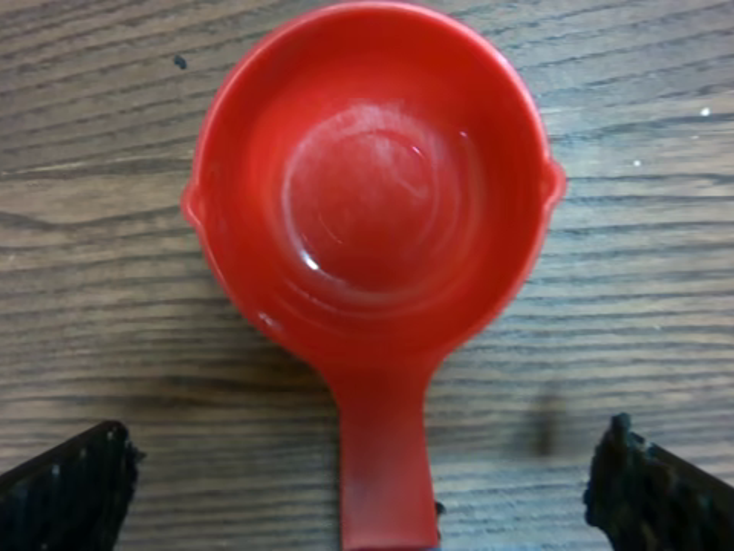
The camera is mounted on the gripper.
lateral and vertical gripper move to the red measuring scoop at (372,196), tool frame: 1 mm to the right / 38 mm up
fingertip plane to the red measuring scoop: 41 mm
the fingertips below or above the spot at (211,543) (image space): above
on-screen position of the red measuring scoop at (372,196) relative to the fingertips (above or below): above
